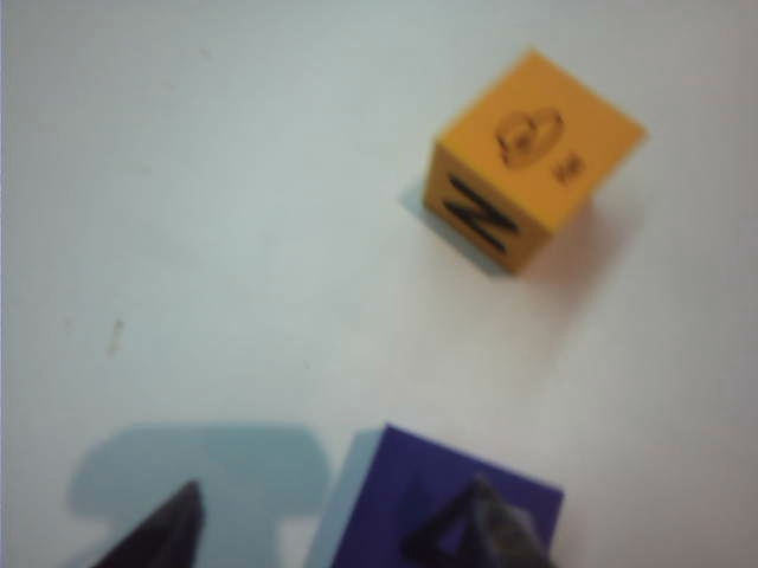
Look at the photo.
**Suppose a robot drags the yellow block at (525, 156) a little to the left. Relative to the image, is that toward the centre or away from the centre?**
Toward the centre

**If you slide a card upward over the picture from the bottom, which of the yellow block at (525, 156) or the purple block at (417, 473) disappears sooner?**
The purple block

